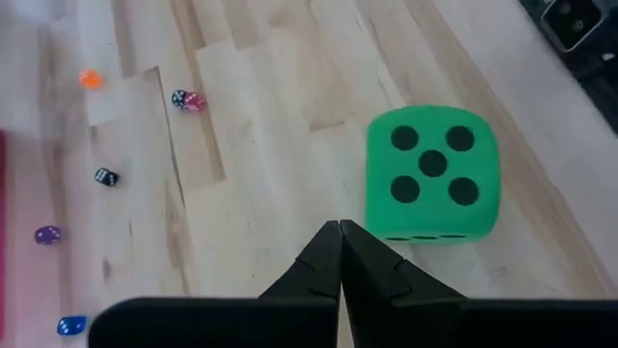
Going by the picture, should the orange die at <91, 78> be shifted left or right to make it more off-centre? left
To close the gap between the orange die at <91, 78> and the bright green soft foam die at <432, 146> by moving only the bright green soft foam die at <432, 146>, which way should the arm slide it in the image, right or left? left
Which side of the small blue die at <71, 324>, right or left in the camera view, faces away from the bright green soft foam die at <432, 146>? left
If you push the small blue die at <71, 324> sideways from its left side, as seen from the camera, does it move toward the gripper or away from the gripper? toward the gripper
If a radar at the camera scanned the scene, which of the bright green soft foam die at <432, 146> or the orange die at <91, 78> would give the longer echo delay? the orange die
